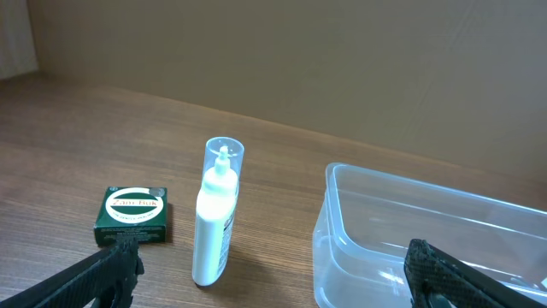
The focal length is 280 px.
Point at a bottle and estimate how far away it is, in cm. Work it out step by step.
Pixel: (219, 192)
Opposite edges: (197, 208), (233, 214)
Span in pixels = √((233 − 197)² + (214 − 208)²) = 36 px
True span ≈ 2.8 cm
Distance from the camera = focal length × true span ÷ span in pixels = 280 × 2.8 ÷ 36 = 21.8 cm
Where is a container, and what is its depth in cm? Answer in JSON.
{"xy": [385, 209], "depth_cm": 32.8}
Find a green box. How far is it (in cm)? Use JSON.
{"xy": [132, 218], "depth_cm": 27.5}
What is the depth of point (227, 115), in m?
0.595
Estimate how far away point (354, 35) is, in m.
0.513
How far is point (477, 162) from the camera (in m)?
0.630
